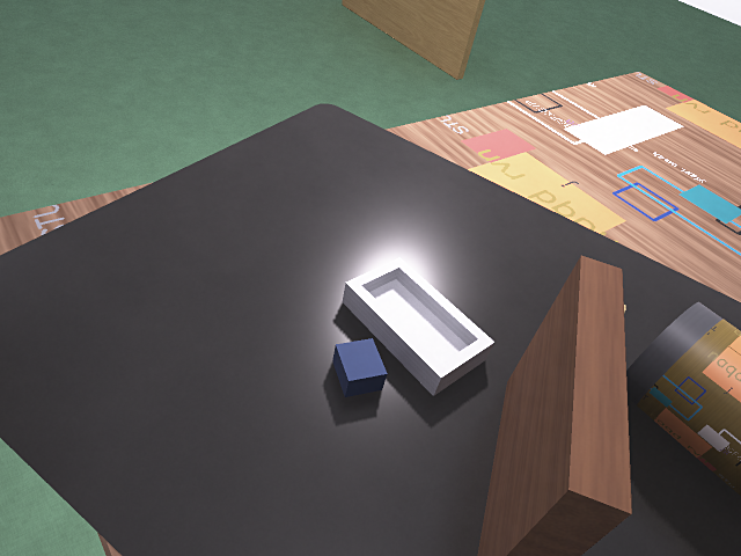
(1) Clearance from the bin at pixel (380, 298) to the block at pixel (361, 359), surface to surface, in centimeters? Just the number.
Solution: 1.3
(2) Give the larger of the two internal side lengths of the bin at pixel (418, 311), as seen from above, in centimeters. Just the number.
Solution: 7.3
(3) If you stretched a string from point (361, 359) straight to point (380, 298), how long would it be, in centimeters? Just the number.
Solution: 6.0
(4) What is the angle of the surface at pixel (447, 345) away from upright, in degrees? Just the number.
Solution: 90
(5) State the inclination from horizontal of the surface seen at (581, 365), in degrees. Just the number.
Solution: 2
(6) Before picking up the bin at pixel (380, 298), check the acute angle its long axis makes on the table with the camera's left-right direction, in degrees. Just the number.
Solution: 50
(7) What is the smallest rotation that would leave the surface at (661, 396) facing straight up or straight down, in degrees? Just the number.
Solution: 88
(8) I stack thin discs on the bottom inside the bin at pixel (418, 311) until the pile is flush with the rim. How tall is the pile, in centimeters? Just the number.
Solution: 1.1
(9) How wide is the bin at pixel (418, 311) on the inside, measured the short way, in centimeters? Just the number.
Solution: 3.3
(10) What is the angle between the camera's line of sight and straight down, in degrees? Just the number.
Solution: 47
